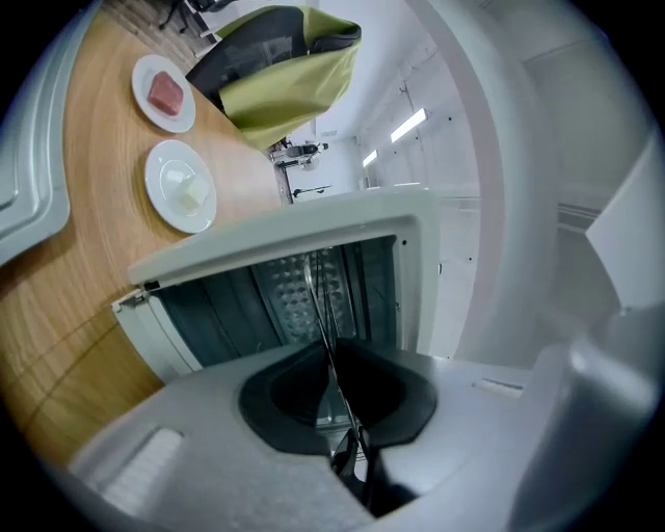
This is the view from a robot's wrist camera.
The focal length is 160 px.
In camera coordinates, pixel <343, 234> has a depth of 3.5 inches.
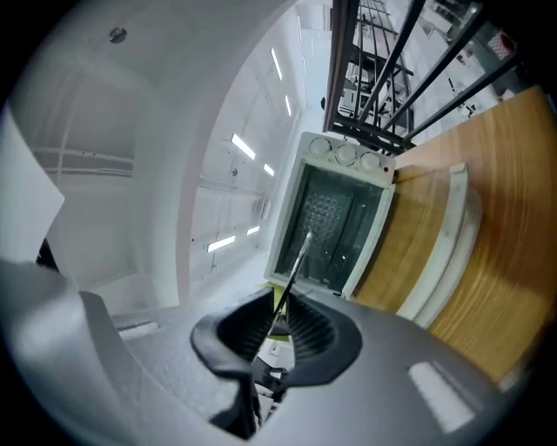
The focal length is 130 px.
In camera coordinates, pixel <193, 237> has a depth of 118.0 inches.
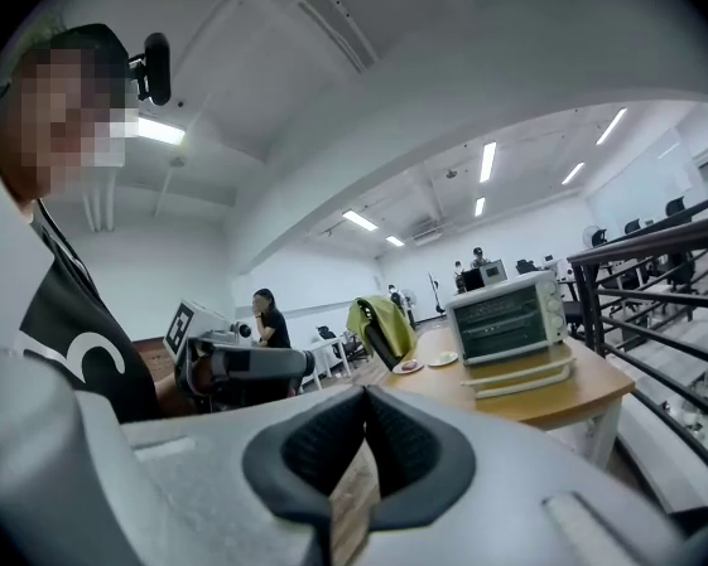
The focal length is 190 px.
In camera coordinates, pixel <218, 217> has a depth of 108.6 inches.
